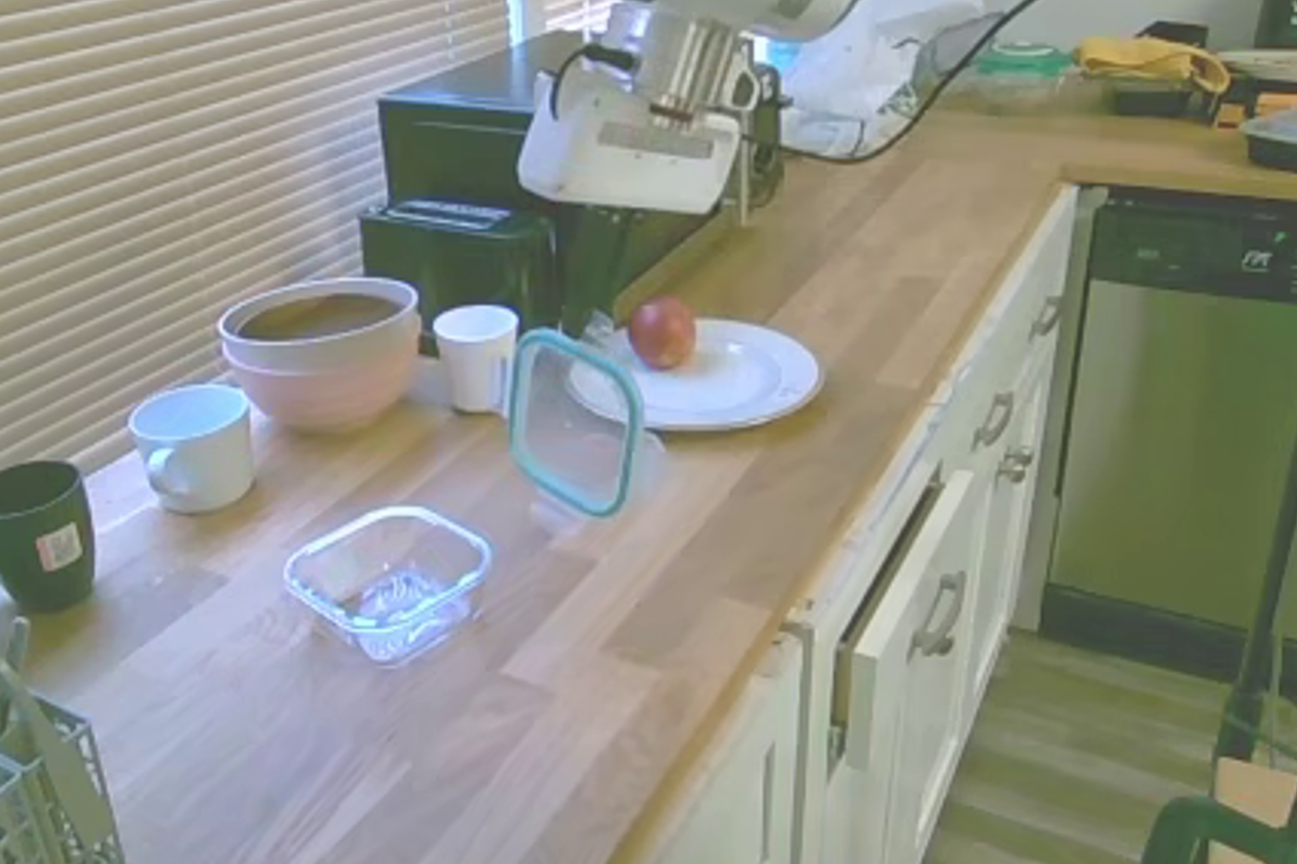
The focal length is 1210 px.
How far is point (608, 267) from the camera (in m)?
0.84
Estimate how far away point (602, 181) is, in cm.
78.0
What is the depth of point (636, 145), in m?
0.80
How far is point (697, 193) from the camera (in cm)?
86.9
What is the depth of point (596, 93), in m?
0.74
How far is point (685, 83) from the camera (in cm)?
76.9
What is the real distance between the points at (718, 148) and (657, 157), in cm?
7.3
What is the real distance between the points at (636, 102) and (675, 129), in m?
0.06
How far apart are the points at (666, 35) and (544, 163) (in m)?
0.11
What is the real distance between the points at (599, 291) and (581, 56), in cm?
17.1
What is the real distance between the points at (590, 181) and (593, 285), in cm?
9.0
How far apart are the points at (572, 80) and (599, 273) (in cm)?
14.4
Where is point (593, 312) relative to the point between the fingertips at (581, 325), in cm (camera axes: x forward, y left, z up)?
-1.6, -0.8, 0.8
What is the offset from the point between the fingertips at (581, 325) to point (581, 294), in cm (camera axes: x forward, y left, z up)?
-1.6, 0.1, 2.0
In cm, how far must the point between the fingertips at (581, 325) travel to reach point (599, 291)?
3.3
